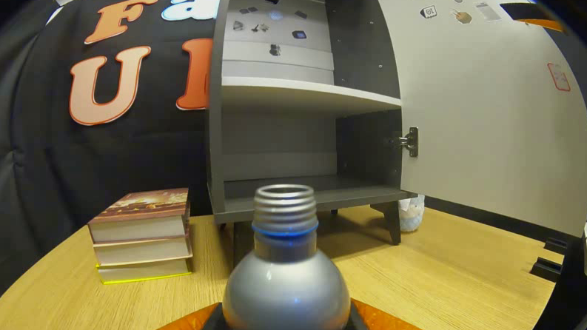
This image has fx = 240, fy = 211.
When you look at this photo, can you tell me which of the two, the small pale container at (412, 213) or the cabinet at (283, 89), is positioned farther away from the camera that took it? The small pale container.
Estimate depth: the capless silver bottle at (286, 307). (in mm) 79 millimetres.
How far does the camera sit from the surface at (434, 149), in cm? 34.9 centimetres.
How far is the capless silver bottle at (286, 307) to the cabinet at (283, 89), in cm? 30.7 centimetres.
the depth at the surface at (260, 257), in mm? 93 millimetres.
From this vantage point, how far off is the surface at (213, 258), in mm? 409 millimetres.
